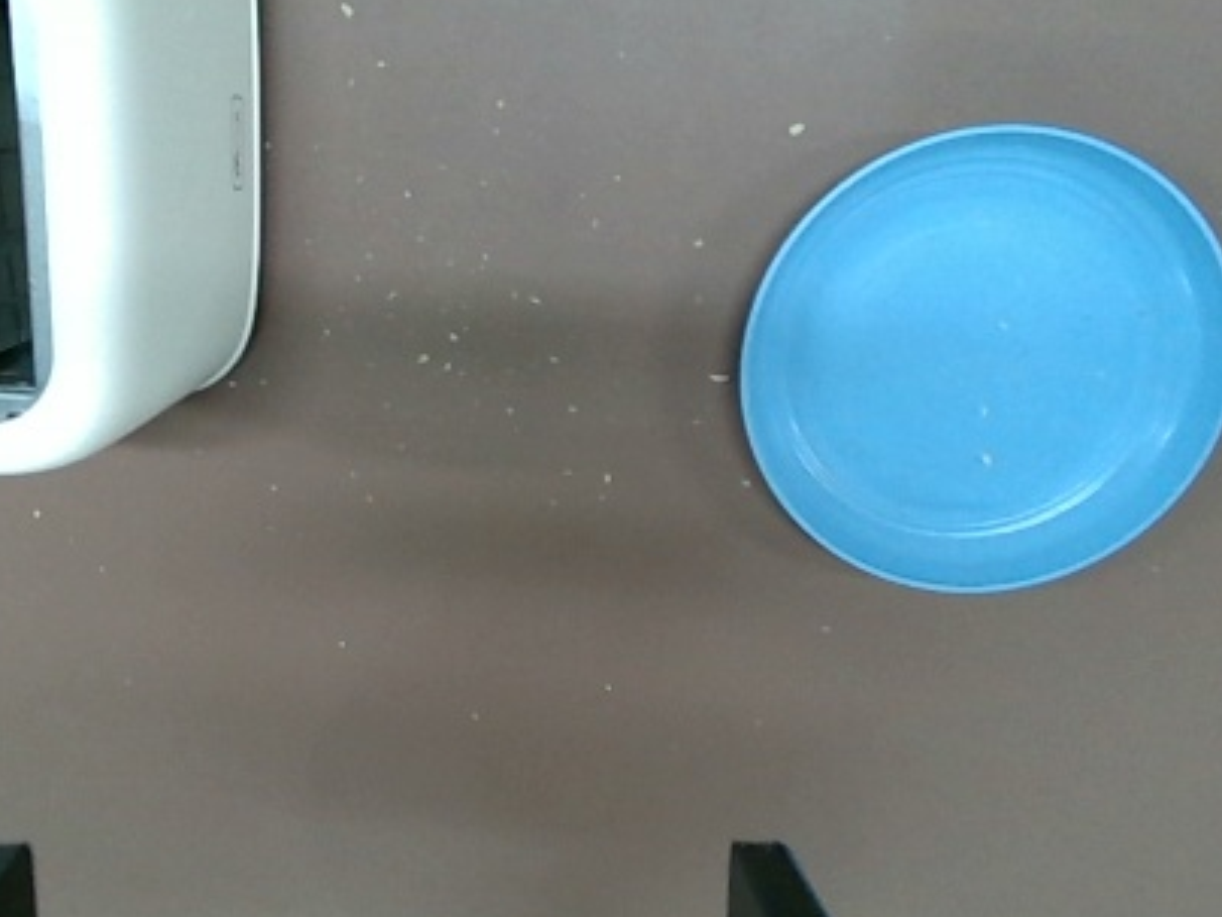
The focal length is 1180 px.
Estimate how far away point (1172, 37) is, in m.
0.462
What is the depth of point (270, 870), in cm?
62.7
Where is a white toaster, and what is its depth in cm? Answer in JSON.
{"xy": [134, 143], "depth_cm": 37.8}
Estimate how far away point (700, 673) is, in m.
0.563
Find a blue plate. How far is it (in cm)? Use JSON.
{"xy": [993, 358], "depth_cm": 49.7}
